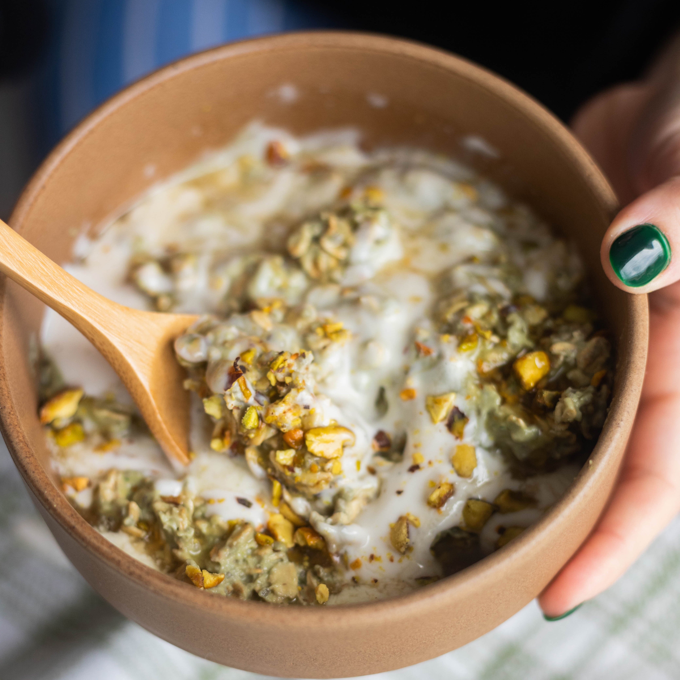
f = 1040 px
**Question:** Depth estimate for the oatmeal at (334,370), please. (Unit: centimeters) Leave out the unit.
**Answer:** 20.3

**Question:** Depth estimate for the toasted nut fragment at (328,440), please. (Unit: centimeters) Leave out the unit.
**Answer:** 19.0

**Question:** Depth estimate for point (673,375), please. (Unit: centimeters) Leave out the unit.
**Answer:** 22.9

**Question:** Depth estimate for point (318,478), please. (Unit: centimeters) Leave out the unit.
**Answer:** 19.1

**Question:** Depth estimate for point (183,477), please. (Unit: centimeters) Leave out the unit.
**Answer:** 20.2

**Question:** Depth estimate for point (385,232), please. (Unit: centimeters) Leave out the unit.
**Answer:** 21.9

